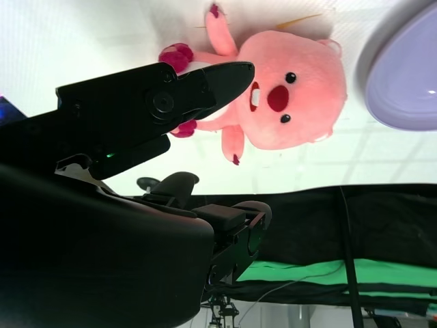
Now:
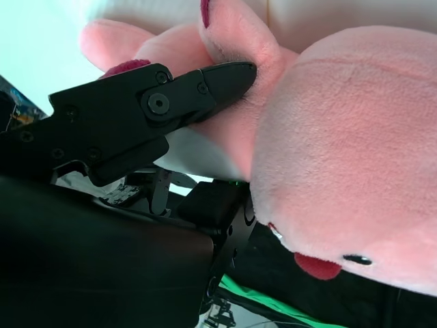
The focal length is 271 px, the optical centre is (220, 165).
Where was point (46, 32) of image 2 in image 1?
hidden
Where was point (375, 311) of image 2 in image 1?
[338, 244]
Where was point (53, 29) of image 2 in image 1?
hidden
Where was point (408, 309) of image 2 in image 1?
[357, 233]
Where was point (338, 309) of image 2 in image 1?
[314, 253]
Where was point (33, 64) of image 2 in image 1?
hidden
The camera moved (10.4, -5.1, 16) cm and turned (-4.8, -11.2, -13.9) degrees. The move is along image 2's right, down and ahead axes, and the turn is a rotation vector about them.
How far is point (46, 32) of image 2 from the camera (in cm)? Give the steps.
In image 1: hidden, so can't triangulate
Depth by eye ≈ 18.9 cm
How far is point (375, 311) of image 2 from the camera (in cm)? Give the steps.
In image 1: (338, 244)
Lens distortion: small
Corrected for the turn = (338, 244) rotated by (4.8, 11.2, 13.9) degrees = (380, 261)
Shift in y = 261 - 311 = -50 px
Pixels from centre = 261 - 165 = 96 px
Depth = (focal length * move down - pixels from centre * move ahead) / shift = (271 * (-5.1) - 96 * 16) / (-50) = (-1382.1 - 1536) / (-50) = -2918.1 / (-50) = 58.4 cm
